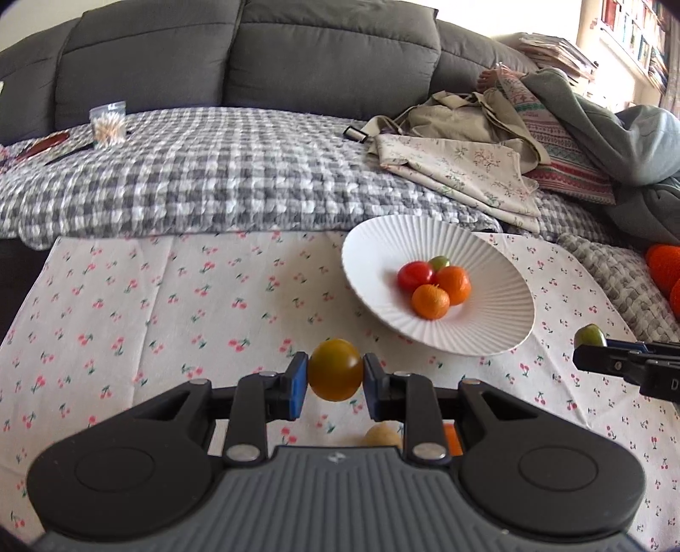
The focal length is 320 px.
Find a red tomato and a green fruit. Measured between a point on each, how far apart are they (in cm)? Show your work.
Red tomato: pixel (414, 274), depth ≈ 31.5 cm
Green fruit: pixel (589, 334), depth ≈ 16.7 cm
Gap across the image ≈ 10.7 cm
Depth gap = 31.5 − 16.7 = 14.8 cm
Distance = √(gap across the image² + depth gap²) = √(10.7² + 14.8²) = 18.3 cm
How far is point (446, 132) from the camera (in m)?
0.626
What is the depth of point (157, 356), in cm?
23.4
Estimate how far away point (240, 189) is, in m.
0.372
